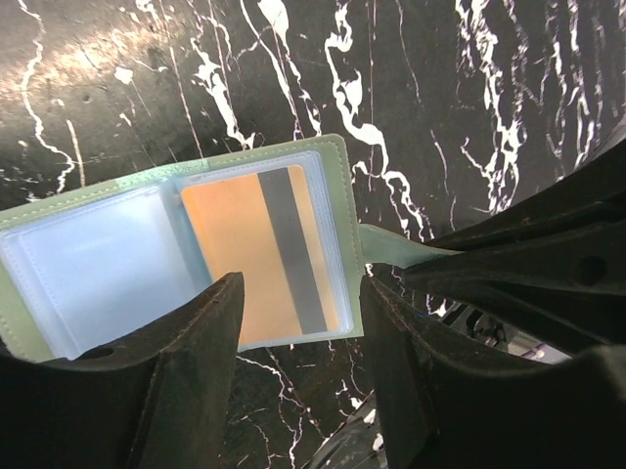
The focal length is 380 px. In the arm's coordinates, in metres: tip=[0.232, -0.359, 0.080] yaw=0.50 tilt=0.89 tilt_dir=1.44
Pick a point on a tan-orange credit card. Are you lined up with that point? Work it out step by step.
Tan-orange credit card: pixel (252, 220)
Where the gripper would land if lowered vertically: (270, 270)
Error right in the picture ≈ -0.007 m
Error up in the picture ≈ 0.022 m
Picture right, in the arm's axes = (cos(yaw), sin(yaw)) = (cos(0.50), sin(0.50)) = (0.878, 0.479)
Picture up, in the arm's axes = (-sin(yaw), cos(yaw)) = (-0.479, 0.878)
Move = error right · picture right + error up · picture up = -0.007 · (0.878, 0.479) + 0.022 · (-0.479, 0.878) = (-0.017, 0.016) m
New position = tip + move = (0.232, -0.359) + (-0.017, 0.016) = (0.215, -0.343) m
Distance to move = √((-0.017)² + 0.016²) = 0.023 m
Lined up (within 0.02 m)? 0.023 ≥ 0.02, so no
